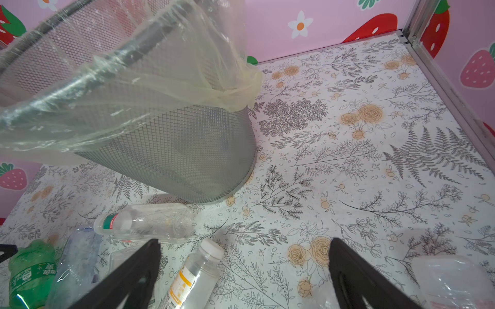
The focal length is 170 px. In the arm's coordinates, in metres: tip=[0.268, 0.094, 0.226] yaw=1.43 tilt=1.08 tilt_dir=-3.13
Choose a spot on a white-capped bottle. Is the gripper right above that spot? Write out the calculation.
White-capped bottle: at (198, 276)
Where the gripper would land: (283, 269)
Error right in the picture ≈ -0.117 m
Error up in the picture ≈ -0.009 m
Picture right, in the arm's axes = (cos(yaw), sin(yaw)) = (cos(1.43), sin(1.43)) = (0.140, 0.990)
Picture up, in the arm's axes = (-sin(yaw), cos(yaw)) = (-0.990, 0.140)
Move = error right × picture right + error up × picture up = -0.117 × (0.140, 0.990) + (-0.009) × (-0.990, 0.140) = (-0.007, -0.117) m
Goal = tip + move = (0.268, 0.094) + (-0.007, -0.117) = (0.261, -0.023) m
Length of the move = √((-0.007)² + (-0.117)²) = 0.117 m
Lined up (within 0.02 m)? 0.117 ≥ 0.02, so no
